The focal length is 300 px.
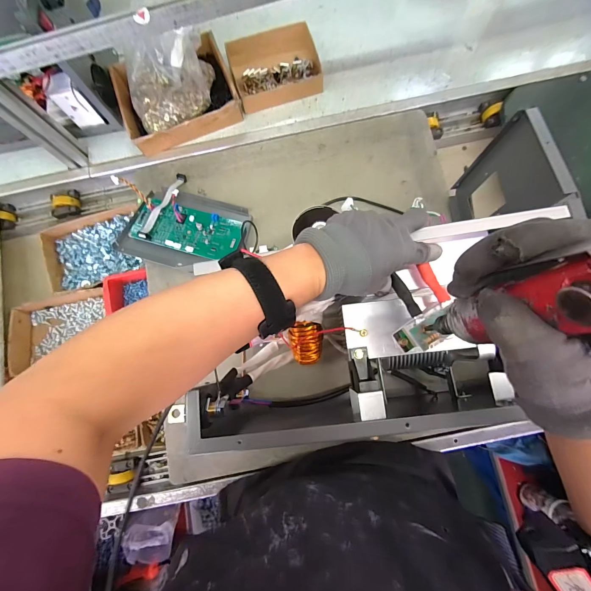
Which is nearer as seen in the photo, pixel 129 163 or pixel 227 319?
pixel 227 319

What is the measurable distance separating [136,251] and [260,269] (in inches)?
16.84

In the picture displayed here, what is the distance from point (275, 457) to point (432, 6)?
0.962 m

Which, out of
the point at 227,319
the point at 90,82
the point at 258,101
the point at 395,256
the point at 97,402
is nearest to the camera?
the point at 97,402

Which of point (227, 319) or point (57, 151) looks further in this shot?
point (57, 151)

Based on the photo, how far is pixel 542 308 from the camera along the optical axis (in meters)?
0.149

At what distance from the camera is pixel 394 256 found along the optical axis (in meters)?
0.283

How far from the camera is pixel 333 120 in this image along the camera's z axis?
1.994 feet

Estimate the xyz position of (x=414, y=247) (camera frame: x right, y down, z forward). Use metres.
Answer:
(0.117, -0.047, 0.297)

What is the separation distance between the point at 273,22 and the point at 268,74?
5.87 inches

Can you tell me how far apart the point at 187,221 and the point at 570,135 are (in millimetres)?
744

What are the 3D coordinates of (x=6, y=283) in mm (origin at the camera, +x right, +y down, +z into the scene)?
(-615, -25, 643)

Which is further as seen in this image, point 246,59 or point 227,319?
point 246,59

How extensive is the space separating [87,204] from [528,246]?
787 mm

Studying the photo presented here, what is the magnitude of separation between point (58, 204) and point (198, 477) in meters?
0.609

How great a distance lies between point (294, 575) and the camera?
164 millimetres

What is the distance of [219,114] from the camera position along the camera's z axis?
570mm

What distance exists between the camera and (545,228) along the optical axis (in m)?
0.153

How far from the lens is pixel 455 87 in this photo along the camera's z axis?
607 millimetres

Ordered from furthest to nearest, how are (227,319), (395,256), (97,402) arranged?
(395,256)
(227,319)
(97,402)

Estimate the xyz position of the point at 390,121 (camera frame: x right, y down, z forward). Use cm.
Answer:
(18.7, -34.3, 59.8)

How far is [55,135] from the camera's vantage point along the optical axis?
0.551 metres

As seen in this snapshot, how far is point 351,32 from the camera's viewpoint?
648mm
